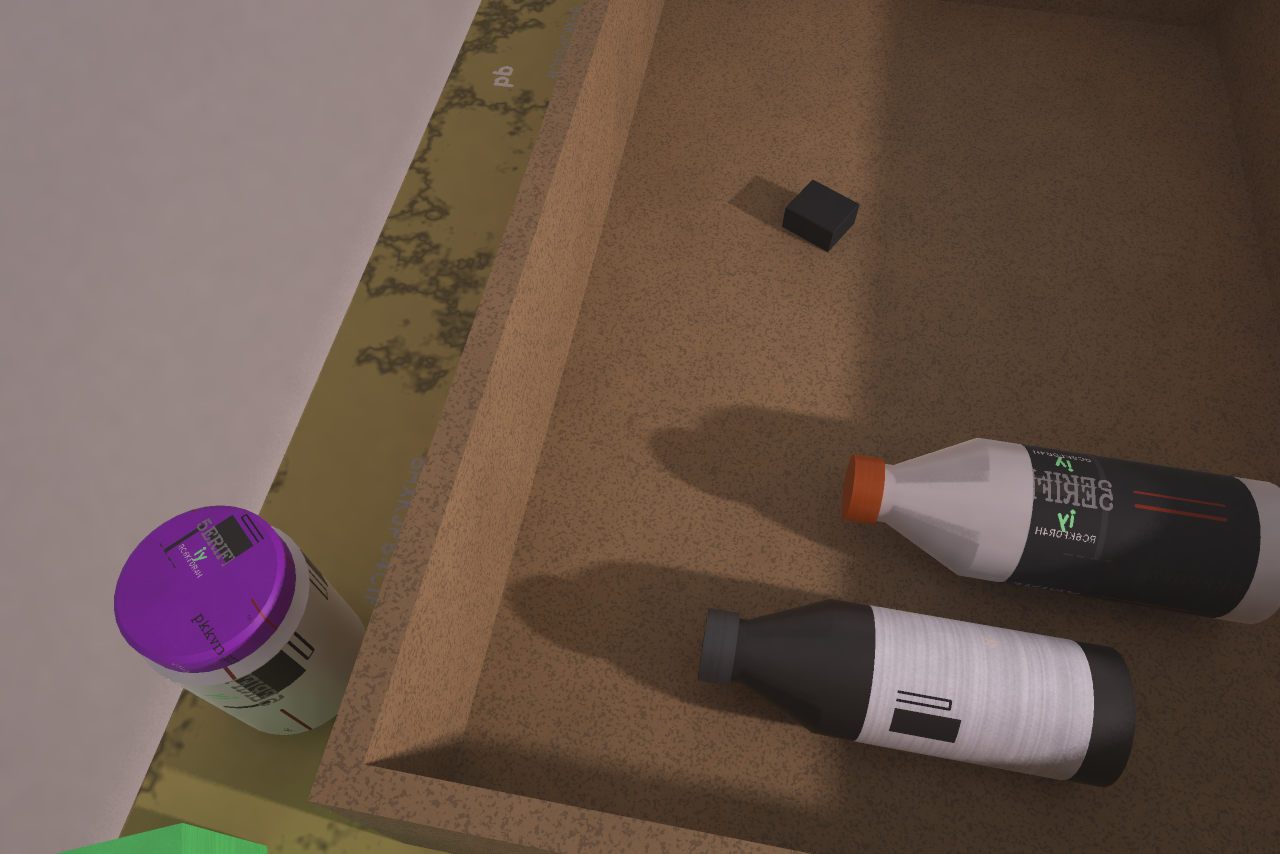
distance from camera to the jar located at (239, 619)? The jar located at (239, 619) sits about 297 millimeters away.
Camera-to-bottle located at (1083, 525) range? 363 millimeters or so.
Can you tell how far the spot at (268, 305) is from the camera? Depth: 1338 millimeters.
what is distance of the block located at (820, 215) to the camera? Roughly 505 millimeters.
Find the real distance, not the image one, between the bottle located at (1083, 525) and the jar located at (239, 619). About 321 millimeters apart.
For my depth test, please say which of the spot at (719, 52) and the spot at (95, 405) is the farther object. The farther one is the spot at (95, 405).
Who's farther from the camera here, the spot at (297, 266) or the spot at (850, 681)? The spot at (297, 266), I'd say.
